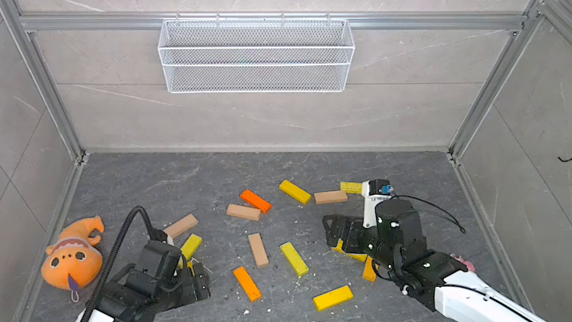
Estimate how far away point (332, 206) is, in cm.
110.2
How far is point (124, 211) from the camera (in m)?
1.09
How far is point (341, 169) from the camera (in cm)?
119.3
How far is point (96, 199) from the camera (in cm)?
111.6
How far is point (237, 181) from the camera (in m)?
1.16
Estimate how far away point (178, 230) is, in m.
1.04
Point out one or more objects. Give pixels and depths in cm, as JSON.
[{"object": "orange block", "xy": [250, 287], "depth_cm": 93.7}]
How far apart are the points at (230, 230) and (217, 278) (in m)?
0.14
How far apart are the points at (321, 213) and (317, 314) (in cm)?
28.3
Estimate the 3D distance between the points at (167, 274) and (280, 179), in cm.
58.9
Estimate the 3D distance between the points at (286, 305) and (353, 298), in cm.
15.9
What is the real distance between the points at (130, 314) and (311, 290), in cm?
51.1
